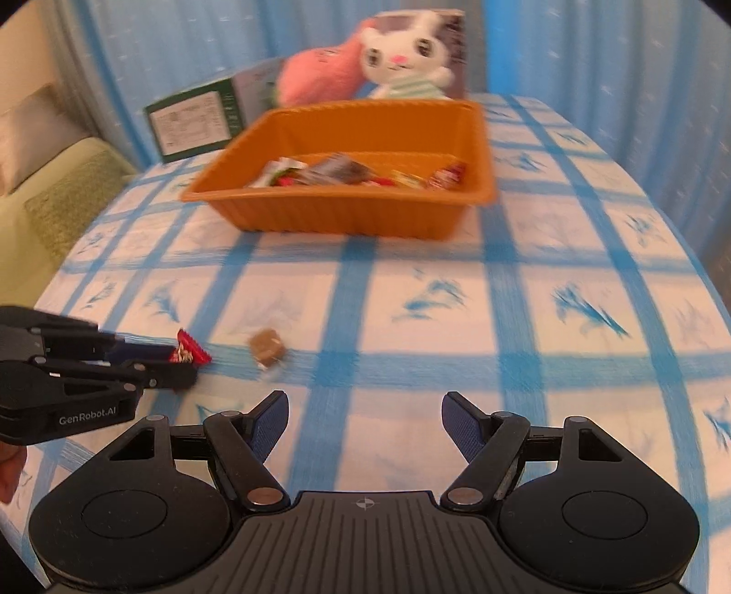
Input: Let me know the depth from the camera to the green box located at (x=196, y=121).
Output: 0.473 m.
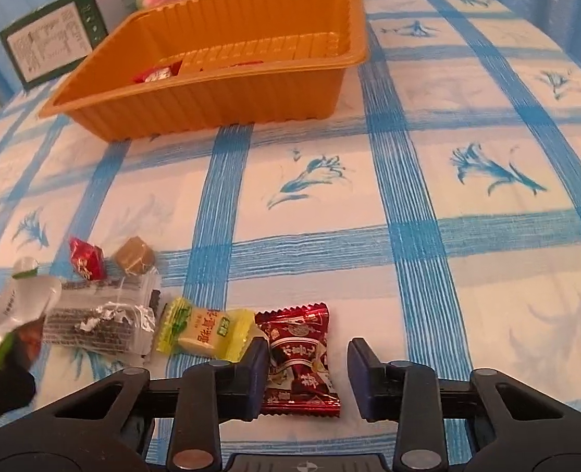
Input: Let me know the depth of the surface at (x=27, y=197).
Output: 0.318 m.
